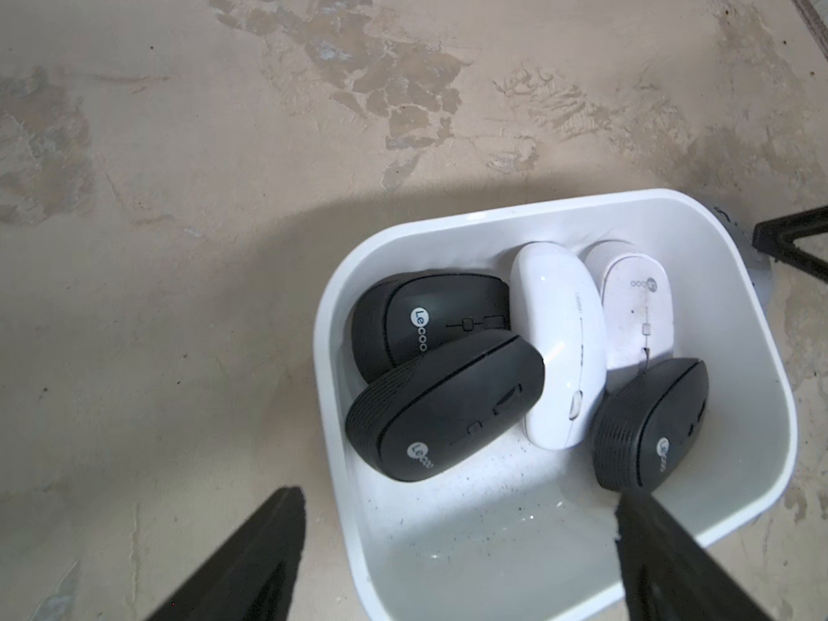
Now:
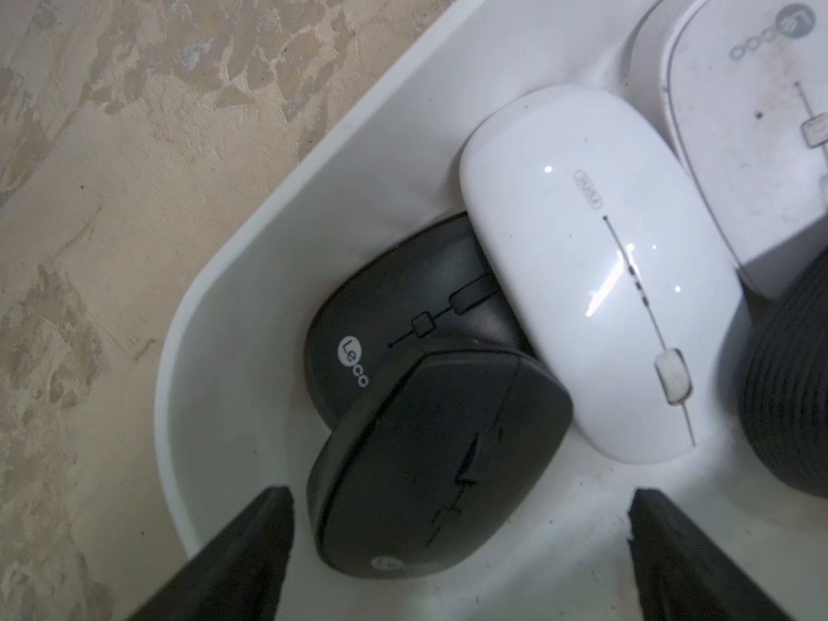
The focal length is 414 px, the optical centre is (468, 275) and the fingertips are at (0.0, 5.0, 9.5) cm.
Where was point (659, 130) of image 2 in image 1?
[599, 295]
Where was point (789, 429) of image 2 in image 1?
[613, 441]
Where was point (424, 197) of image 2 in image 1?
[479, 256]
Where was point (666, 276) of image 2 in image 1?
[590, 358]
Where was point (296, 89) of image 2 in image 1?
[401, 135]
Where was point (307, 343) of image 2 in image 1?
[387, 299]
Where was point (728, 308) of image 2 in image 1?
[601, 384]
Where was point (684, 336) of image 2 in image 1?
[586, 388]
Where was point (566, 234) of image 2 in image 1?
[565, 316]
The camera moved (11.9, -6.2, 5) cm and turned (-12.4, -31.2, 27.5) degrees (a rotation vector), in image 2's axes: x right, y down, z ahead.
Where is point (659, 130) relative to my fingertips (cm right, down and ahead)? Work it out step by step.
Match in image 1: (599, 295)
Lens distortion: small
Without the rotation = (599, 295) rotated by (12.4, 31.2, -27.5) degrees = (905, 28)
Disparity in x = 905 − 659 = 246 px
Pixels from centre = 905 − 468 = 437 px
Depth = (focal length × move right − pixels from centre × move ahead) / disparity = (414 × 11.9 − 437 × 5) / 246 = (4926.6 − 2185) / 246 = 2741.6 / 246 = 11.1 cm
Right of the camera ≈ 5.2 cm
Down from the camera ≈ -3.7 cm
Offset = (right, down, depth) − fingertips = (5.2, -3.7, 11.1) − (0.0, 5.0, 9.5) = (5.2, -8.7, 1.6) cm
Between the fingers? no
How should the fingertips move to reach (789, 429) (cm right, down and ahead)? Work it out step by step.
Match in image 1: (613, 441)
Lens distortion: small
Without the rotation = (613, 441) rotated by (12.4, 31.2, -27.5) degrees = (1023, 210)
Disparity in x = 1023 − 789 = 234 px
Pixels from centre = 1023 − 468 = 555 px
Depth = (focal length × move right − pixels from centre × move ahead) / disparity = (414 × 11.9 − 555 × 5) / 234 = (4926.6 − 2775) / 234 = 2151.6 / 234 = 9.2 cm
Right of the camera ≈ 7.2 cm
Down from the camera ≈ 3.2 cm
Offset = (right, down, depth) − fingertips = (7.2, 3.2, 9.2) − (0.0, 5.0, 9.5) = (7.2, -1.8, -0.3) cm
Between the fingers? no
